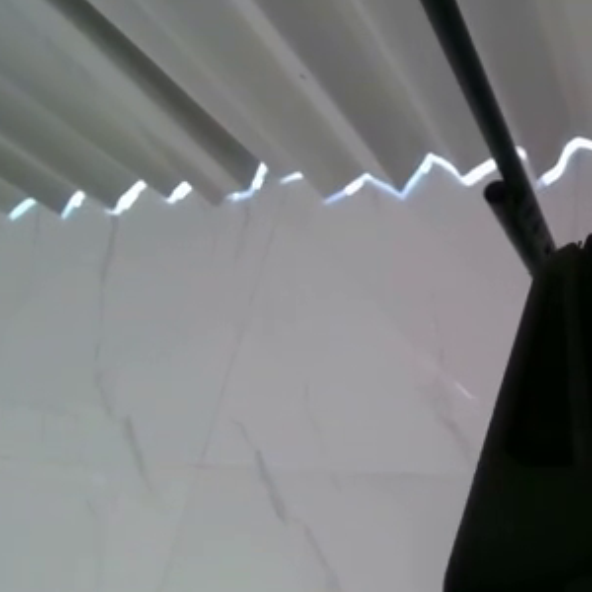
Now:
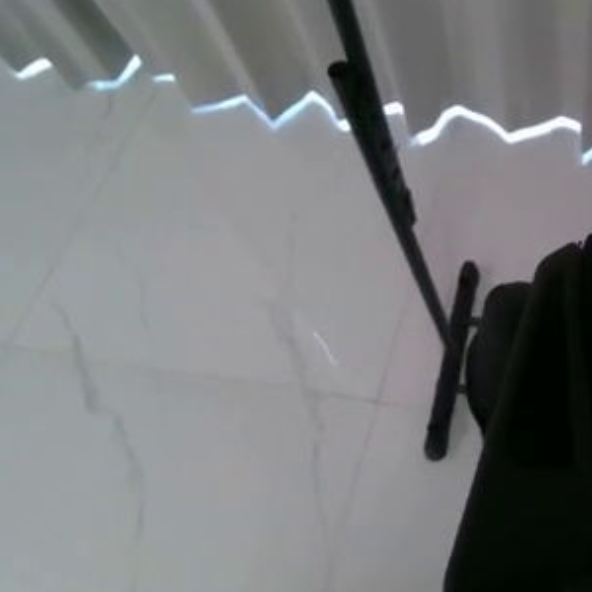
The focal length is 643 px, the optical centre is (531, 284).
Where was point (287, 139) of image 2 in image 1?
[413, 207]
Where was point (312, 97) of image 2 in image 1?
[432, 159]
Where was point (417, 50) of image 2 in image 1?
[526, 101]
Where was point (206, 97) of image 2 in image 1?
[333, 185]
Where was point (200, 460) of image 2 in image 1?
[391, 560]
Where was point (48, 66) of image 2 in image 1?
[190, 188]
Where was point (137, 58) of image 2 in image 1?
[263, 165]
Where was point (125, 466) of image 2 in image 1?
[323, 572]
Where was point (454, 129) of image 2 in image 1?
[578, 162]
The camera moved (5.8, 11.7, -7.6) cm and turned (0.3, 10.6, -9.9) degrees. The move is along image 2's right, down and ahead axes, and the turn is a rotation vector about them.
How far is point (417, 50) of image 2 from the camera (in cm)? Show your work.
Match in image 1: (526, 101)
Lens distortion: small
With the camera's turn undone = (526, 101) rotated by (-0.3, -10.6, 9.9) degrees = (438, 94)
Parallax in y = 94 - 50 = 44 px
Pixels from centre = 94 - 284 = -190 px
Depth = (focal length * move down - pixels from centre * move ahead) / parallax = (643 * 11.7 - (-190) * (-7.6)) / 44 = (7523.1 - 1444) / 44 = 6079.1 / 44 = 138.2 cm
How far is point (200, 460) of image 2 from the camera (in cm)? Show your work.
Match in image 1: (391, 560)
Lens distortion: small
With the camera's turn undone = (391, 560) rotated by (-0.3, -10.6, 9.9) degrees = (209, 542)
Parallax in y = 542 - 460 = 82 px
Pixels from centre = 542 - 284 = 258 px
Depth = (focal length * move down - pixels from centre * move ahead) / parallax = (643 * 11.7 - 258 * (-7.6)) / 82 = (7523.1 - (-1960.8)) / 82 = 9483.9 / 82 = 115.7 cm
